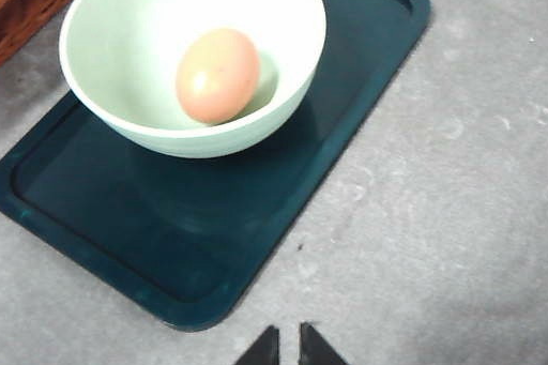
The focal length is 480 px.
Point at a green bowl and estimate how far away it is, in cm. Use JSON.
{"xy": [131, 25], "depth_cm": 28.3}
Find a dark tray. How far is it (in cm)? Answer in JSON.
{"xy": [178, 231], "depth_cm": 26.5}
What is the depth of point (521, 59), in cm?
30.8
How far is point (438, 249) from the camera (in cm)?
26.0
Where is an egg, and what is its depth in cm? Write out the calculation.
Location: (218, 70)
Edges: (179, 66), (256, 85)
Apparent span = sqrt((256 - 179)^2 + (85 - 66)^2) = 79 px
Real span ≈ 4.2 cm
Distance from the camera = focal length * real span / apparent span = 480 * 4.2 / 79 = 25.5 cm
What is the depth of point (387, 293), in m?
0.251
